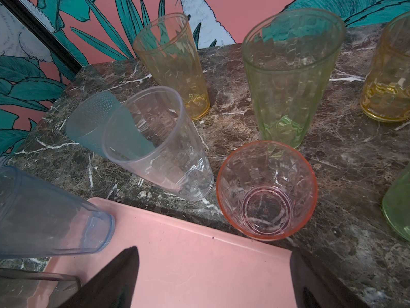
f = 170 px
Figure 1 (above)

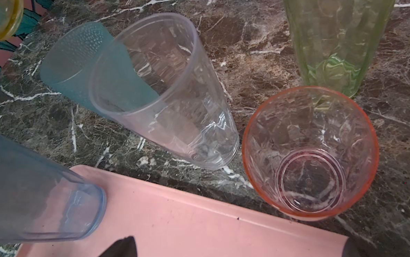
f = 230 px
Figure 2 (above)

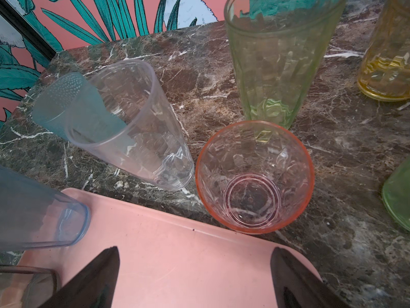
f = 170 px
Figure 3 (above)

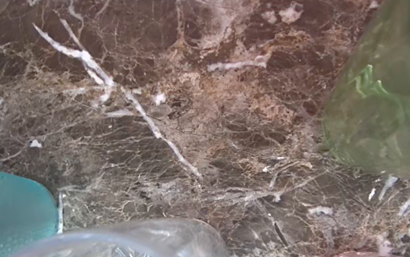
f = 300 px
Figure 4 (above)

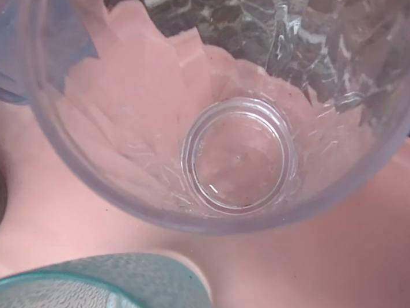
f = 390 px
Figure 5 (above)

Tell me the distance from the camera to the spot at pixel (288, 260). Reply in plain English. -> In camera coordinates, the spot at pixel (288, 260) has a depth of 200 mm.
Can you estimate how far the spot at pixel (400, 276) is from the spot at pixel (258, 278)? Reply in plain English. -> The spot at pixel (258, 278) and the spot at pixel (400, 276) sit about 72 mm from each other.
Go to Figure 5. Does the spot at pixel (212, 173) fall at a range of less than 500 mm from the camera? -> Yes.
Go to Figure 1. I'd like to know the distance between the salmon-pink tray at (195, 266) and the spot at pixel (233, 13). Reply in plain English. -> Going straight from the salmon-pink tray at (195, 266) to the spot at pixel (233, 13) covers 462 mm.
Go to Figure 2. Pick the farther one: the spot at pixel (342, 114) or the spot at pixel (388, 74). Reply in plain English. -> For the spot at pixel (342, 114) versus the spot at pixel (388, 74), the deeper object is the spot at pixel (388, 74).
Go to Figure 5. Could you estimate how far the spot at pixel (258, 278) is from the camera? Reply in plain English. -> Relative to the camera, the spot at pixel (258, 278) sits at a depth of 200 mm.
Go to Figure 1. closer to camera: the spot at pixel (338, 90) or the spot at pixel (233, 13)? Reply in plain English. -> Of the spot at pixel (233, 13) and the spot at pixel (338, 90), the one nearer the lens is the spot at pixel (338, 90).
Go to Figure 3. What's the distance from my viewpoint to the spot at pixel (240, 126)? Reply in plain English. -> From the lens, the spot at pixel (240, 126) is about 150 mm away.
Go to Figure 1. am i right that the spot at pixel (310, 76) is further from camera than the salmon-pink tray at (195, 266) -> No.
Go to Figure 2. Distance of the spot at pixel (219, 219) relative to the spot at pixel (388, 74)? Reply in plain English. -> A string stretched from the spot at pixel (388, 74) to the spot at pixel (219, 219) would measure 228 mm.
